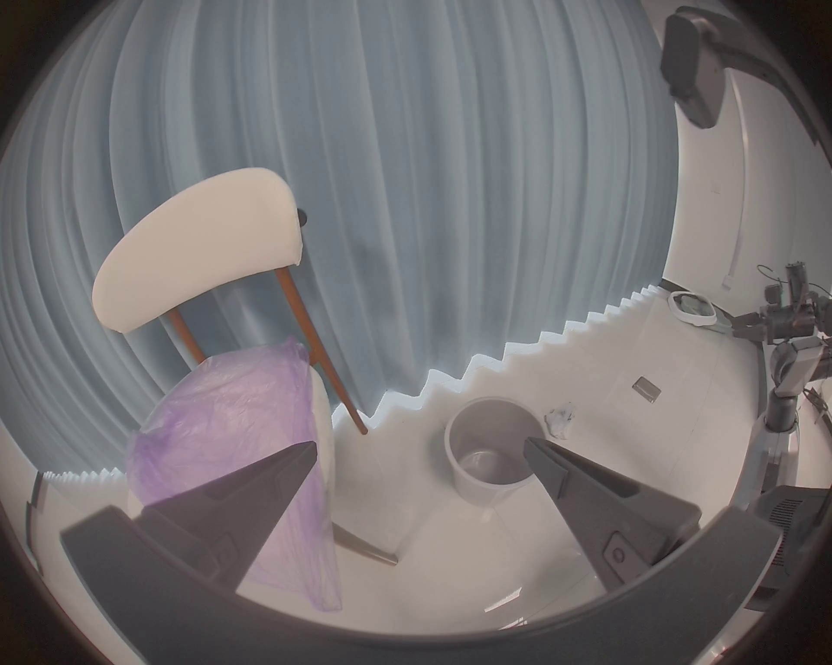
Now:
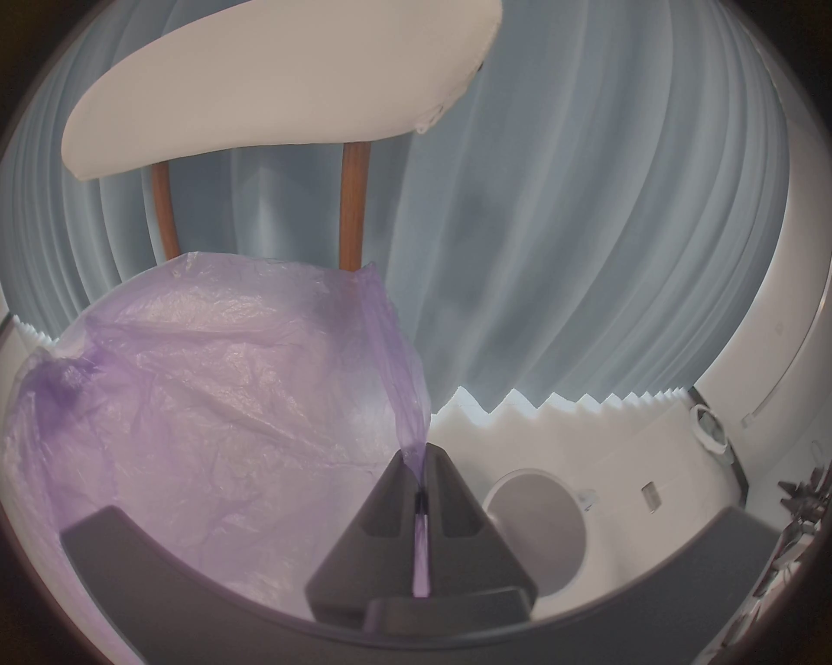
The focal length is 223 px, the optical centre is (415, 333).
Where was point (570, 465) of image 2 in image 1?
[548, 392]
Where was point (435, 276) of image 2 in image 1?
[365, 303]
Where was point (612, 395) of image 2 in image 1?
[570, 322]
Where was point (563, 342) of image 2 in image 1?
[490, 302]
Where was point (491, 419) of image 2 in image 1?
[467, 383]
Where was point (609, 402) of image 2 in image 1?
[572, 328]
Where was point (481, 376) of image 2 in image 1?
[440, 356]
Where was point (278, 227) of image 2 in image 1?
[259, 318]
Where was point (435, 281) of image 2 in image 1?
[366, 306]
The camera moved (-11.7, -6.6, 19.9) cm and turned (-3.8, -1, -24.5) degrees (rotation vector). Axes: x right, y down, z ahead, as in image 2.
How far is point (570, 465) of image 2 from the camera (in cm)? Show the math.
Match in image 1: (548, 392)
Lens distortion: too large to triangulate
Depth by eye ~ 58.0 cm
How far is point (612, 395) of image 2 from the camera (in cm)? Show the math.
Match in image 1: (570, 322)
Lens distortion: too large to triangulate
Depth by eye ~ 87.6 cm
